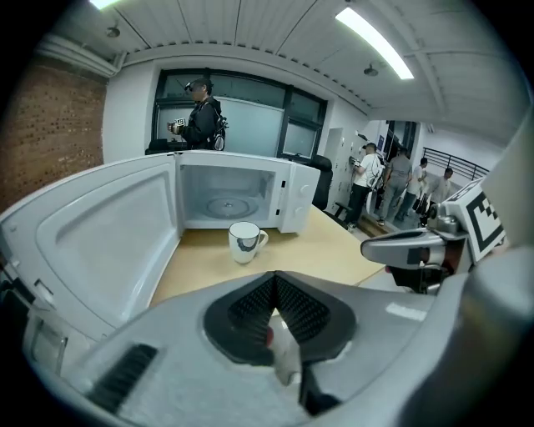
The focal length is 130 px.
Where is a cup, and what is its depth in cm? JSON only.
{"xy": [244, 243], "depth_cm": 27.6}
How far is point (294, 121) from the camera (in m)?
2.28
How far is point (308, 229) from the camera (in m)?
0.52
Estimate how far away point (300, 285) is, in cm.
8.1
